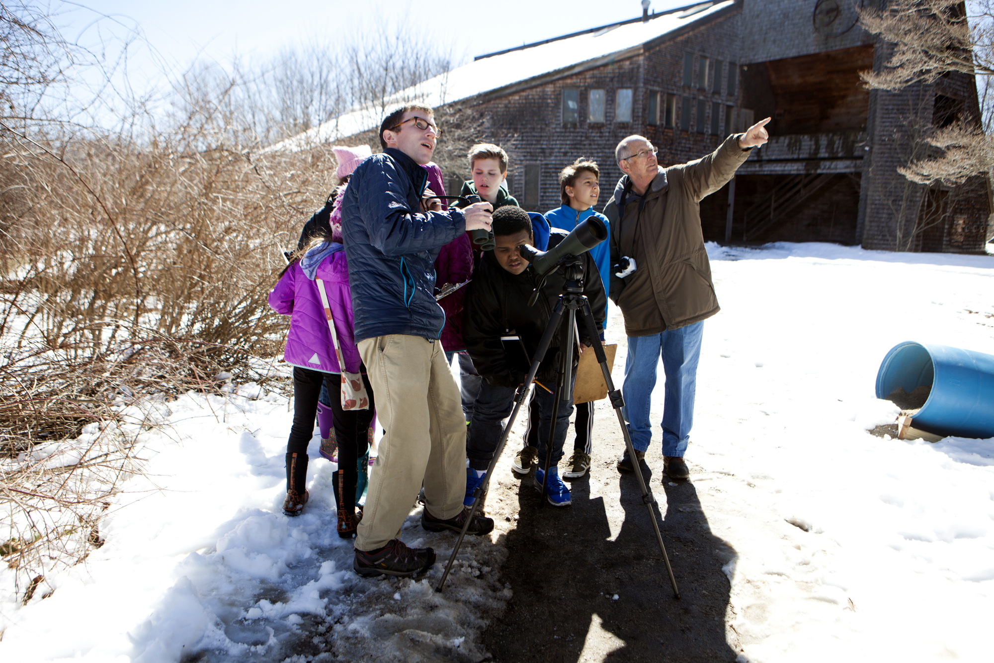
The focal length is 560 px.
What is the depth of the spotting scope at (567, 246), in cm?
230.7
